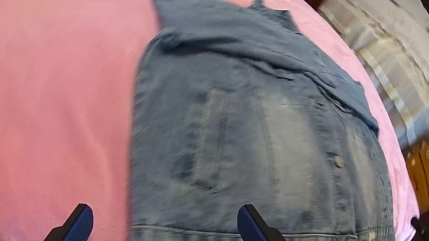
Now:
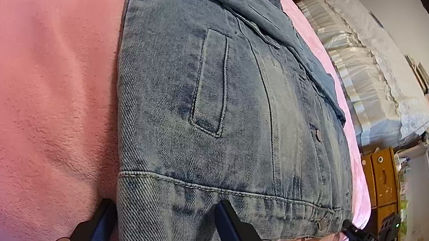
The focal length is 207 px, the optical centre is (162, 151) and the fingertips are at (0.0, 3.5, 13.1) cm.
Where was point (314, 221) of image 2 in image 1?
out of view
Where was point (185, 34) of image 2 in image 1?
[187, 104]
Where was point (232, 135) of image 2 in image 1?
[227, 188]
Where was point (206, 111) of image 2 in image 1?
[203, 172]
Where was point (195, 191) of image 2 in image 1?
[193, 236]
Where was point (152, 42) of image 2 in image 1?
[156, 123]
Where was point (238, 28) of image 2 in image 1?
[244, 75]
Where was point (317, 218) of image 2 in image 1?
out of view
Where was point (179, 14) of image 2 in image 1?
[180, 84]
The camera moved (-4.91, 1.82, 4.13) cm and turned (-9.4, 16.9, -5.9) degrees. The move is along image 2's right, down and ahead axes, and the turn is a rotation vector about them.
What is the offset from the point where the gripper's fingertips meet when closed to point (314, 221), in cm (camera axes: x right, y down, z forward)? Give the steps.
Same point in image 1: out of view, so can't triangulate
Estimated depth: about 18.0 cm
Right of the camera: about 17.6 cm
Down from the camera: about 8.1 cm
From the fingertips = (right, down, depth) - fingertips = (17.6, 8.1, 18.0) - (0.0, 3.5, 13.1) = (17.6, 4.6, 4.9) cm
Between the fingers? no
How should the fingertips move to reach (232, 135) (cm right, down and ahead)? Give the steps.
Same point in image 1: (227, 188)
Lens distortion: small
Corrected for the turn = (227, 188) rotated by (9.4, -16.9, 5.9) degrees = (161, 156)
Disparity in x = 161 - 232 = -71 px
Pixels from centre = 161 - 162 = -1 px
Depth = (focal length * move right - pixels from centre * move ahead) / disparity = (207 * (-4.91) - (-1) * 4.13) / (-71) = (-1016.37 - (-4.13)) / (-71) = -1012.24 / (-71) = 14.3 cm
Right of the camera: about 5.1 cm
Down from the camera: about -1.2 cm
From the fingertips = (right, down, depth) - fingertips = (5.1, -1.2, 14.3) - (0.0, 3.5, 13.1) = (5.1, -4.7, 1.2) cm
Between the fingers? no
